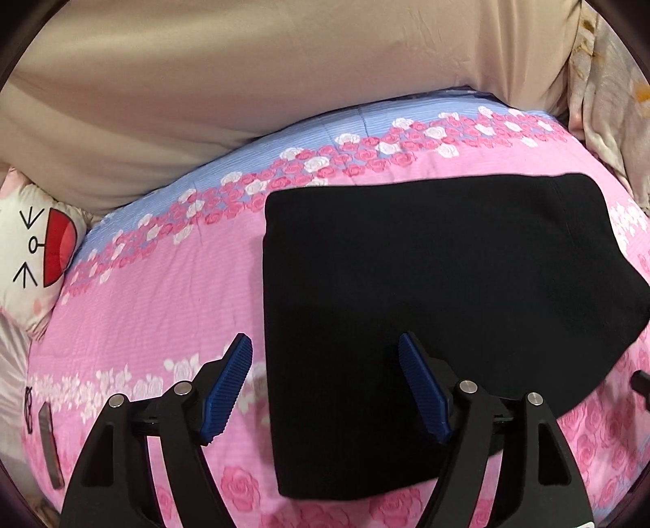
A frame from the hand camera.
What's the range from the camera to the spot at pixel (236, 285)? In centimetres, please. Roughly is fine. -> 25 cm
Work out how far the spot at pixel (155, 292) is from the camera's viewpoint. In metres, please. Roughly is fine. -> 0.28 m
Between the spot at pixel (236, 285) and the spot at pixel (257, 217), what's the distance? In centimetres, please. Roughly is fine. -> 9 cm
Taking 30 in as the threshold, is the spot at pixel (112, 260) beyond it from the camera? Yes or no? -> no
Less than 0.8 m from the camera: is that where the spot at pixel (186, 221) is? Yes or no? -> yes
